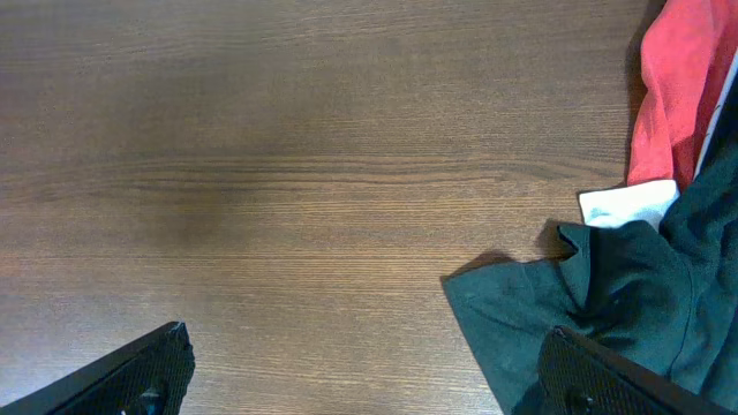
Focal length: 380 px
<question>Camera-to-pixel (x=93, y=106) range? No need to be exact. Tell me briefly.</question>
<answer>The camera sees pixel (x=93, y=106) at a depth of 44 centimetres.</answer>
<question>Give the range difference of pixel (x=157, y=40) relative to pixel (x=577, y=353). No need to be exact. Use a full sentence.</question>
<answer>The distance from the camera to pixel (x=157, y=40) minus the distance to pixel (x=577, y=353) comes out to 38 centimetres.</answer>
<question>Quick one: depth of pixel (x=253, y=374)? No need to be exact. Use a full sentence.</question>
<answer>Seen from the camera, pixel (x=253, y=374) lies at a depth of 33 centimetres.</answer>
<question>Estimate how far pixel (x=412, y=346) lies from pixel (x=567, y=46) in the physical scene. No need to be exact. Tell me briefly.</question>
<answer>The distance from pixel (x=567, y=46) to pixel (x=412, y=346) is 34 centimetres.</answer>
<question>how far away is pixel (x=577, y=176) from the camera in this shot
No need to be exact. Tell me briefly.</question>
<answer>Pixel (x=577, y=176) appears at a camera distance of 34 centimetres.</answer>
<question>Give me the depth of pixel (x=567, y=46). No need to be exact. Use a full sentence.</question>
<answer>Seen from the camera, pixel (x=567, y=46) lies at a depth of 38 centimetres.</answer>
<question>distance pixel (x=93, y=106) and pixel (x=577, y=353)
No need to be exact. Tell me briefly.</question>
<answer>The distance from pixel (x=93, y=106) to pixel (x=577, y=353) is 54 centimetres.</answer>
<question>Are the camera and pixel (x=412, y=346) more than 78 centimetres apart?</question>
<answer>no</answer>
